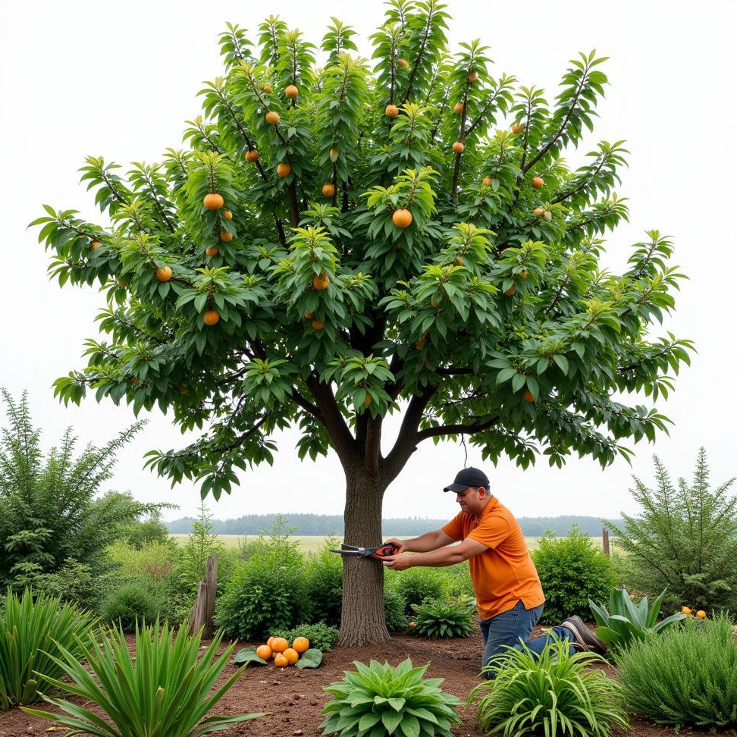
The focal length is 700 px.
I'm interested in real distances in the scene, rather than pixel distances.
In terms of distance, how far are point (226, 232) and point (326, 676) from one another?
12.1ft

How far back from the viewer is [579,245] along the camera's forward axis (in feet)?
24.6

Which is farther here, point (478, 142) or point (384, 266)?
point (478, 142)

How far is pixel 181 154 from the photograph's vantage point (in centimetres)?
702

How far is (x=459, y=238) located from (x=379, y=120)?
2.22 meters

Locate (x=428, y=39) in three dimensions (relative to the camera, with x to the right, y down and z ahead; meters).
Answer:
(0.55, -3.03, 6.44)

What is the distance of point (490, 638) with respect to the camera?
5.44 meters

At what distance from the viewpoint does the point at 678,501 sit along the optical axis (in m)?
9.29

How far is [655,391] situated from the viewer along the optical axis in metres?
6.85

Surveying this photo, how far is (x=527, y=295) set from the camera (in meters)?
6.00

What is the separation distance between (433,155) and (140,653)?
483cm

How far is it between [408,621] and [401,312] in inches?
173

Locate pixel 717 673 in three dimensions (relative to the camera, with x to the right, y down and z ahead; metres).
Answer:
(2.18, 1.90, 4.33)

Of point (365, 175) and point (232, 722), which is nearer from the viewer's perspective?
point (232, 722)

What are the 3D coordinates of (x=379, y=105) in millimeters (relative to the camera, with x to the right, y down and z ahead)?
(107, -2544, 6761)

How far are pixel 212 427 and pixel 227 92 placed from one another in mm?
3539

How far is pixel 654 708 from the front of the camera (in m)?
4.47

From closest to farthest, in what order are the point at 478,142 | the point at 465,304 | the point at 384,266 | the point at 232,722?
the point at 232,722 < the point at 465,304 < the point at 384,266 < the point at 478,142

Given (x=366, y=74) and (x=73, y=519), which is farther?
(x=73, y=519)

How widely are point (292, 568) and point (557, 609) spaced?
3.23 m

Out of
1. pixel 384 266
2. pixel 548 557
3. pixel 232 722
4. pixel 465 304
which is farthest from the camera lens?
pixel 548 557

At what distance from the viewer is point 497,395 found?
5.64m

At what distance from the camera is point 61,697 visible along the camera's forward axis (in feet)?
17.8
